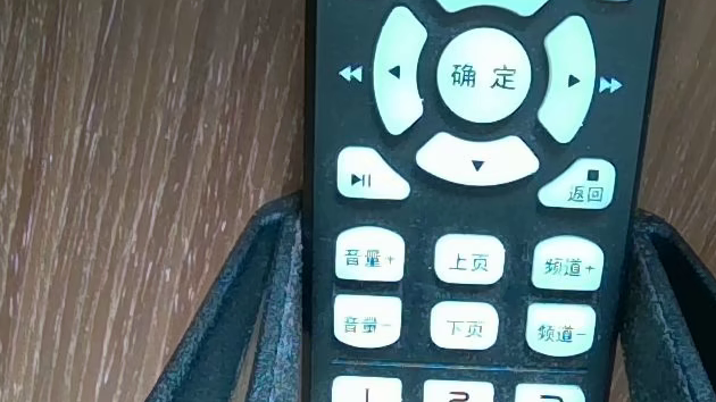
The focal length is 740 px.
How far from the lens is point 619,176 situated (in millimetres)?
106

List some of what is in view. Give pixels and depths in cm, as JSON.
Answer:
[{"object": "black remote control", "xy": [485, 77], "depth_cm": 10.5}]

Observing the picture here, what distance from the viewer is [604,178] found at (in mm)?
107

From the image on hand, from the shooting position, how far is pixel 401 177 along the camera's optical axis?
110mm

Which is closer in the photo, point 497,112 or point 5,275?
point 497,112

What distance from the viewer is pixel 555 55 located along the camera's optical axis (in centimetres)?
10.4

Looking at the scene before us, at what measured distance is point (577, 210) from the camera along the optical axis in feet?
0.355

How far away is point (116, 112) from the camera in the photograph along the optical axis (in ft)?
0.440

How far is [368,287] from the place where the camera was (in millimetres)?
113

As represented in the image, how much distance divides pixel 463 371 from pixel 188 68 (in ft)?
0.230

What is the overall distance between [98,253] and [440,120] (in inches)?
2.79

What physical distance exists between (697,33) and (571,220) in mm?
51

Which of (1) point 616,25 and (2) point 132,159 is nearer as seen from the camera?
(1) point 616,25

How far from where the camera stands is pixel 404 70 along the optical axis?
0.106 metres

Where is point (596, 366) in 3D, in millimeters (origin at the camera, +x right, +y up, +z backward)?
(37, -26, -113)

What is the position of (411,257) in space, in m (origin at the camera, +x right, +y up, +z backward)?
(0.008, -0.009, -0.112)

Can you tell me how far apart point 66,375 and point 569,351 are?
9.5 centimetres
